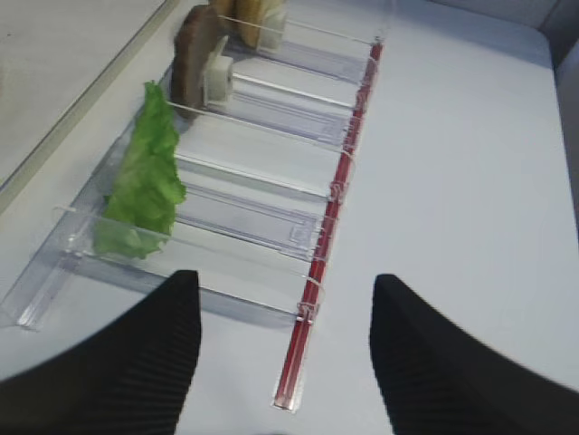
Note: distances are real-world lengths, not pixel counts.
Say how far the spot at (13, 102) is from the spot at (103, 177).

4.5 inches

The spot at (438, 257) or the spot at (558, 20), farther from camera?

the spot at (558, 20)

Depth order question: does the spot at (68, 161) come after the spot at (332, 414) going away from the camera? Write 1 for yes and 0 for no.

1

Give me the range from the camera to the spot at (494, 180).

15.5 inches

